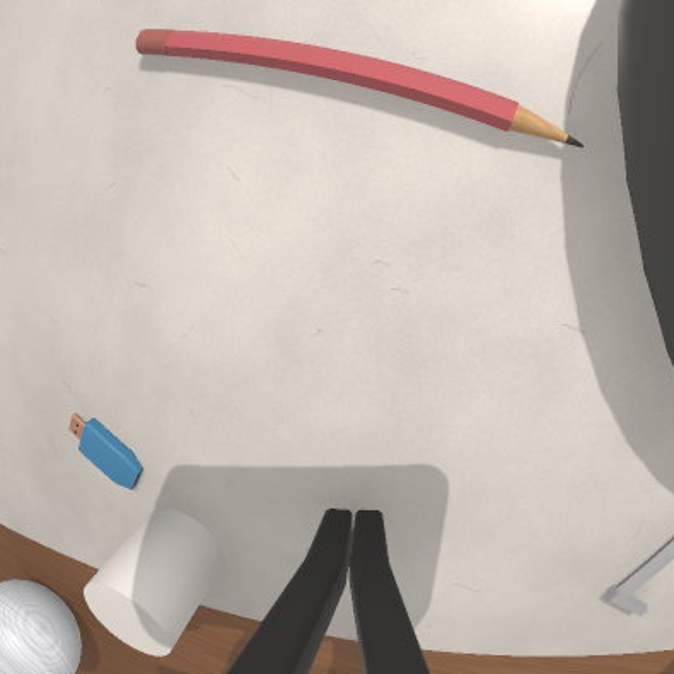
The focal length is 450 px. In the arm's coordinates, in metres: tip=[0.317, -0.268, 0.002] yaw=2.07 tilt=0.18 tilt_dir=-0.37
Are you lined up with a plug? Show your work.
Plug: at (106, 451)
Going straight down, the gripper lands at: (357, 515)
Error right in the image ≈ -0.082 m
Error up in the image ≈ 0.013 m
Image right, in the arm's axes = (cos(yaw), sin(yaw)) = (cos(2.07), sin(2.07)) = (-0.479, 0.878)
Image up, in the arm's axes = (-sin(yaw), cos(yaw)) = (-0.878, -0.479)
Move = error right × image right + error up × image up = -0.082 × (-0.479, 0.878) + 0.013 × (-0.878, -0.479) = (0.028, -0.078) m
Goal = tip + move = (0.317, -0.268) + (0.028, -0.078) = (0.345, -0.346) m
Length of the move = √(0.028² + (-0.078)²) = 0.083 m
Lined up (within 0.02 m)? 0.083 ≥ 0.02, so no
